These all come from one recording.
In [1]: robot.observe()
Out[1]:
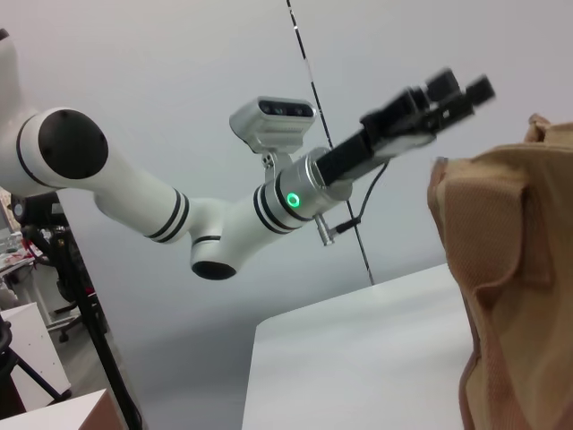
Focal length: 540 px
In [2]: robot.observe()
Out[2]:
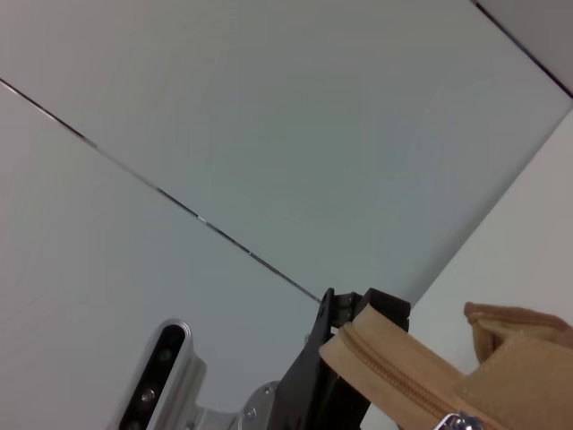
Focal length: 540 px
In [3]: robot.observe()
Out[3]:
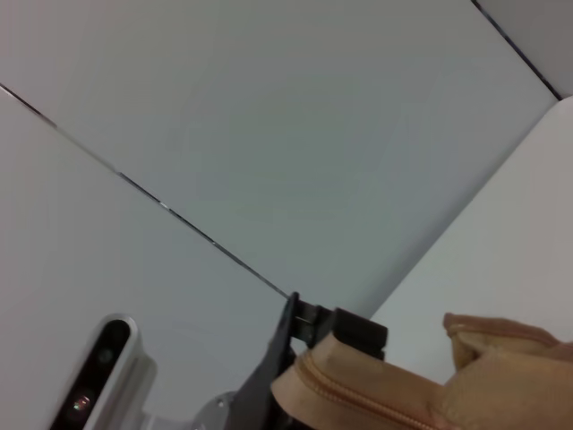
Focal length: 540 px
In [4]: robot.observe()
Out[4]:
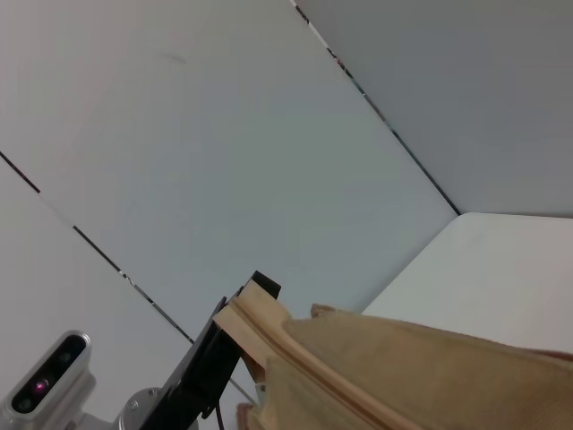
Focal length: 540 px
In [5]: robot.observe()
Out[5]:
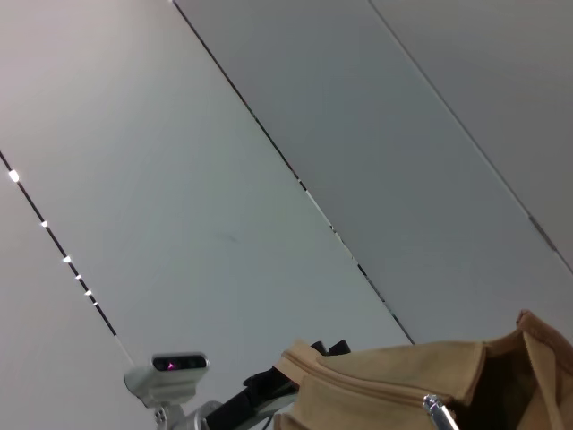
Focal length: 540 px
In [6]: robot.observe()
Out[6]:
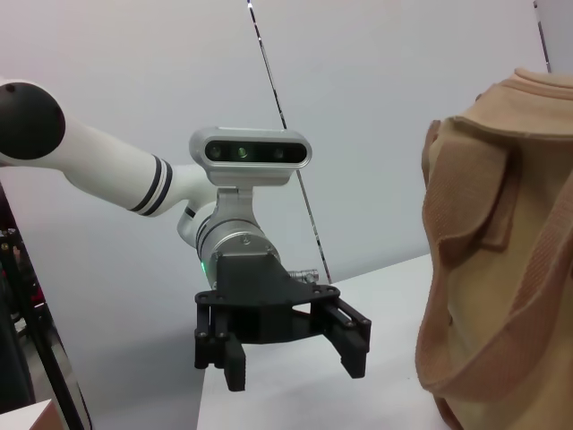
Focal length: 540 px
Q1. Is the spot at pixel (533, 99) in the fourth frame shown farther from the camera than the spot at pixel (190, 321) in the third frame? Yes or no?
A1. No

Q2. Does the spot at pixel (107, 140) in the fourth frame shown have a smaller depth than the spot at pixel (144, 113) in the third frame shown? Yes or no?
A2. No

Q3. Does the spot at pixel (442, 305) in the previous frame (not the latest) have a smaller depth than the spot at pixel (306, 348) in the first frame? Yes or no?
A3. No

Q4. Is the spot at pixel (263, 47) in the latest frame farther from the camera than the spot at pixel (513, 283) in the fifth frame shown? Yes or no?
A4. Yes

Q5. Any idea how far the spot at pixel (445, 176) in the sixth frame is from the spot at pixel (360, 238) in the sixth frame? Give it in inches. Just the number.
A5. 21

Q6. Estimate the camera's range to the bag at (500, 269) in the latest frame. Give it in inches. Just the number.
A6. 12

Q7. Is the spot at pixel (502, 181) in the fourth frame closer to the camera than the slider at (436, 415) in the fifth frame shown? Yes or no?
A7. No

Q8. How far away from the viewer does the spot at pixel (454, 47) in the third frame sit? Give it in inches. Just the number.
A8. 25

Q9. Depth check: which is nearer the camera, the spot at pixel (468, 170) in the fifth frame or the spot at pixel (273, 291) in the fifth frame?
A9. spot at pixel (468, 170) in the fifth frame

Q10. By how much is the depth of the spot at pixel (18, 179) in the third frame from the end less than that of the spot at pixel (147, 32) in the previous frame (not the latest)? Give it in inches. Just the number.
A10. 13

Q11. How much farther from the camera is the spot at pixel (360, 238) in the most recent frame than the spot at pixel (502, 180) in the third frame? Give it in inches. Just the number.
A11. 8

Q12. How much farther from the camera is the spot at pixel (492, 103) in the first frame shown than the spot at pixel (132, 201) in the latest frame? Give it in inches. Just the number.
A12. 11

